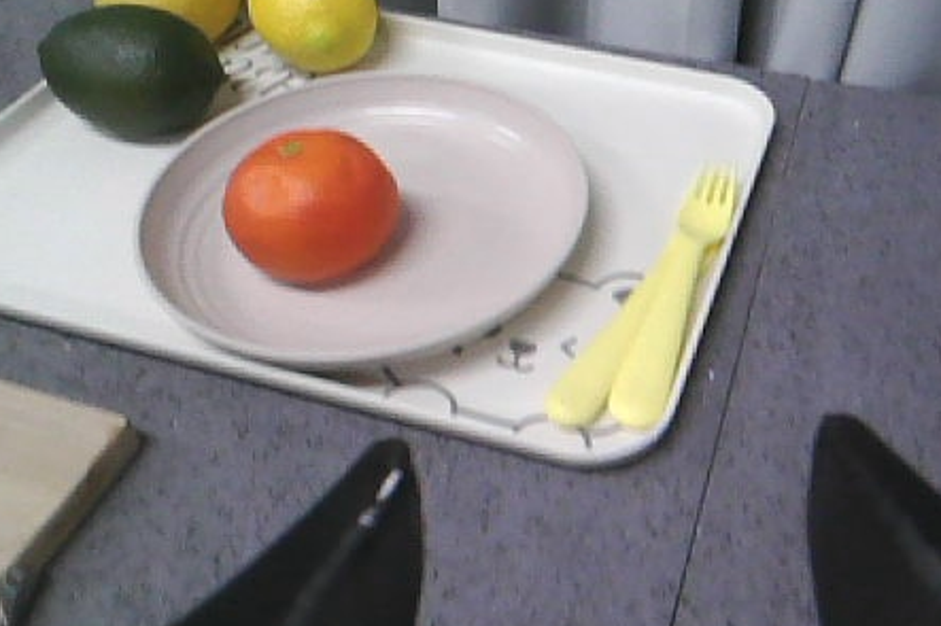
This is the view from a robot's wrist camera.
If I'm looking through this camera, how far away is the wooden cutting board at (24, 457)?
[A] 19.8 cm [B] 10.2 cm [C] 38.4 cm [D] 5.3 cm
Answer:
C
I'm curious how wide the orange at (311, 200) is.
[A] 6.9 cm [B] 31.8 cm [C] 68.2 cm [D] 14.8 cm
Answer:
A
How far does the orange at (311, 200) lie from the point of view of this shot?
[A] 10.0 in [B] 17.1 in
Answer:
B
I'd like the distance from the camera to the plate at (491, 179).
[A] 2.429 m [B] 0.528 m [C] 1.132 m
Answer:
B
